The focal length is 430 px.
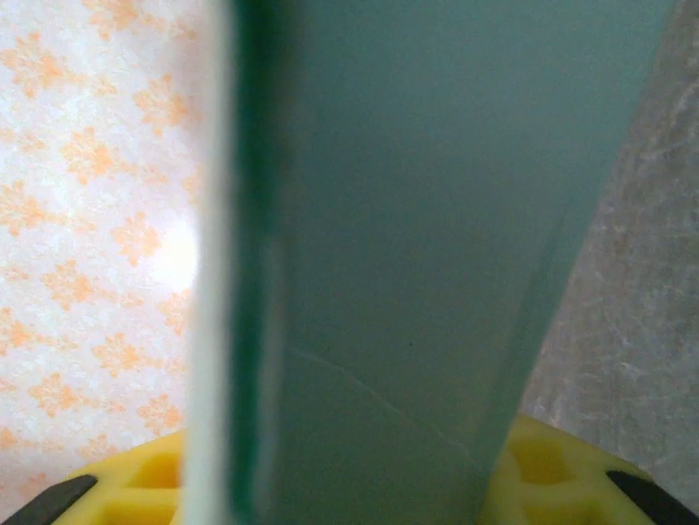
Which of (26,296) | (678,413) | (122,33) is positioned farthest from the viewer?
(26,296)

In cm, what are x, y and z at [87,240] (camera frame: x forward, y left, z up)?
(45.8, 27.5, 2.5)

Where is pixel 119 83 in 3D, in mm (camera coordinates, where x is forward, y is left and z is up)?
(417, 220, 176)

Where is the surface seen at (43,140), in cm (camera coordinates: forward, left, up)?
(42.8, 30.3, 12.4)

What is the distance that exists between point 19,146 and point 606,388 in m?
0.55

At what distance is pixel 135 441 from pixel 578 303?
523 millimetres

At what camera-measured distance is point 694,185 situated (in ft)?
0.74

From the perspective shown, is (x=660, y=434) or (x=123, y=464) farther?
(x=660, y=434)

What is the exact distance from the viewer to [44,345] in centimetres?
48.7

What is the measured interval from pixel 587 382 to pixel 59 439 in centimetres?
58.1

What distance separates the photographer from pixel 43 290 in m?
0.47

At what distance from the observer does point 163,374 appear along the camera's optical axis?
0.51 meters

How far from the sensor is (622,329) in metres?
0.25

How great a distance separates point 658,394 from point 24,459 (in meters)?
0.66

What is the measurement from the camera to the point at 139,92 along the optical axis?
421 mm

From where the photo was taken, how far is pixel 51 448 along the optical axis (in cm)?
52.6

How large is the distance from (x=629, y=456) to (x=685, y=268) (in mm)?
101

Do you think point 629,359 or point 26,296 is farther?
point 26,296

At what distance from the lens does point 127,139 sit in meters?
0.43

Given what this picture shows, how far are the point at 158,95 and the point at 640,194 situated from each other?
0.42 metres

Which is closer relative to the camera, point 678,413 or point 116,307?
point 678,413

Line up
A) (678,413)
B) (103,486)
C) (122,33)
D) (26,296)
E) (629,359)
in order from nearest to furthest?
1. (103,486)
2. (678,413)
3. (629,359)
4. (122,33)
5. (26,296)

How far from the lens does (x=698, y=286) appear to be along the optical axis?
210mm
